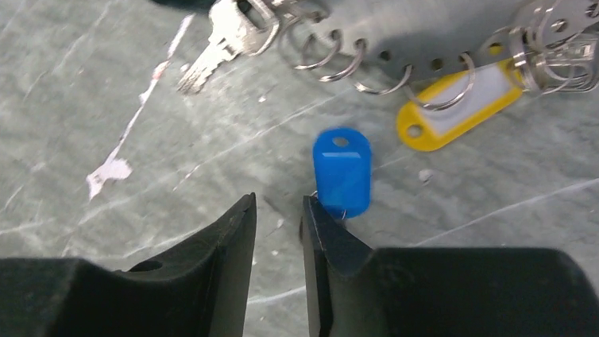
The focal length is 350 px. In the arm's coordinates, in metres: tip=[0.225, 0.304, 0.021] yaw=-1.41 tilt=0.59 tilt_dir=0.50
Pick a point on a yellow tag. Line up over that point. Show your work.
Yellow tag: at (458, 106)
Spot straight below the gripper: (285, 194)
Offset right in the image ≈ 0.068 m
Offset up in the image ≈ 0.043 m
Image right, in the arm's axes = (cos(yaw), sin(yaw)) = (cos(-1.41), sin(-1.41)) = (0.160, -0.987)
Image up, in the arm's axes = (-sin(yaw), cos(yaw)) = (0.987, 0.160)
Move = offset right × image right + offset up × image up = 0.068 × (0.160, -0.987) + 0.043 × (0.987, 0.160) = (0.053, -0.060) m
Target = tip + move = (0.225, 0.304) + (0.053, -0.060) = (0.278, 0.244) m
Distance to move = √(0.053² + (-0.060)²) = 0.080 m
Lined up to begin with (within 0.02 m)? 0.080 ≥ 0.02, so no
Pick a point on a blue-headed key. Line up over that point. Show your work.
Blue-headed key: at (341, 170)
Spot straight below the gripper: (285, 194)
Offset right in the image ≈ 0.026 m
Offset up in the image ≈ 0.018 m
Image right, in the arm's axes = (cos(yaw), sin(yaw)) = (cos(-1.41), sin(-1.41)) = (0.160, -0.987)
Image up, in the arm's axes = (-sin(yaw), cos(yaw)) = (0.987, 0.160)
Move = offset right × image right + offset up × image up = 0.026 × (0.160, -0.987) + 0.018 × (0.987, 0.160) = (0.022, -0.023) m
Target = tip + move = (0.225, 0.304) + (0.022, -0.023) = (0.247, 0.281) m
Distance to move = √(0.022² + (-0.023)²) = 0.032 m
Lined up to begin with (within 0.02 m)? 0.032 ≥ 0.02, so no
